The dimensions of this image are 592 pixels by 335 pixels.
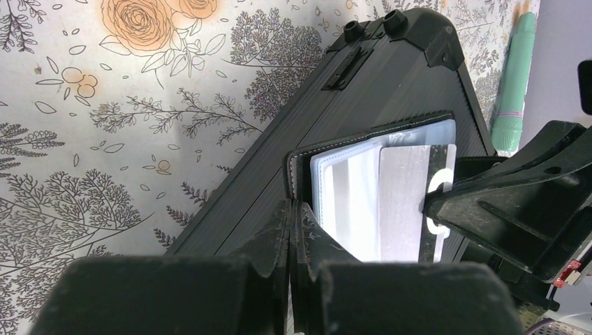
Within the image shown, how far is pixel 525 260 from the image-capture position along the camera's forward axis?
0.191 metres

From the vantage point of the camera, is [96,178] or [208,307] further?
[96,178]

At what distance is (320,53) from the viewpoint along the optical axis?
0.270m

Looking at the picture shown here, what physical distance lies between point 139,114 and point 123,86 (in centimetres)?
1.9

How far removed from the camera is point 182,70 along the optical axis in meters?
0.201

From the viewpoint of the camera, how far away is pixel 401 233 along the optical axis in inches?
7.67

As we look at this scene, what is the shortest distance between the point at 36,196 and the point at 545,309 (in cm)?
56.0

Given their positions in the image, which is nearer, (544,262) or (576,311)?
(544,262)

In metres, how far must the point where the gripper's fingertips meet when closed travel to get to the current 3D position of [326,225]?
0.021

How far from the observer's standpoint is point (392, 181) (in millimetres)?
184

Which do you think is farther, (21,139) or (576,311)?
(576,311)

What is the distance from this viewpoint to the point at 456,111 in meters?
0.236

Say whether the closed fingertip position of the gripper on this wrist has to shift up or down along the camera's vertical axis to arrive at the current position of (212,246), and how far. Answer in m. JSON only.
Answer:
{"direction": "down", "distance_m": 0.027}

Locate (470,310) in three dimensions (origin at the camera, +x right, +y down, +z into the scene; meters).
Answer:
(0.017, 0.014, 0.030)

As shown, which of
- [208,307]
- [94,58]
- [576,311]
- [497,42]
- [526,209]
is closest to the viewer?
[208,307]

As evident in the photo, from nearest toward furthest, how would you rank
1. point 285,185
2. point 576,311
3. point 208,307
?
point 208,307 < point 285,185 < point 576,311

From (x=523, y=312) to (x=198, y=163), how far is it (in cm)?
48.9

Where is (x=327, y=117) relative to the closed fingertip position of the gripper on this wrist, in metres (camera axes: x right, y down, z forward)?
(0.022, -0.054, 0.048)

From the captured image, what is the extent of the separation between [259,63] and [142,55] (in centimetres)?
8.4

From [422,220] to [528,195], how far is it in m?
0.067

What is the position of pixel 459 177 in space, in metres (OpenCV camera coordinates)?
(0.135, 0.006, 0.247)

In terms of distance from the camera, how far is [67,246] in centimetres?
18.0

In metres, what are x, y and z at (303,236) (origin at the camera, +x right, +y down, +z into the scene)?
(0.002, 0.021, 0.095)

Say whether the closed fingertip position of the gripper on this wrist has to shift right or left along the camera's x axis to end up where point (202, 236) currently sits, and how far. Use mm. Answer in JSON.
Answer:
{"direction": "left", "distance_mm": 60}

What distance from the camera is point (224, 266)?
0.033 m

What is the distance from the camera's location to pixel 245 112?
0.235 meters

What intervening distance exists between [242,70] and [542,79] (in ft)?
2.255
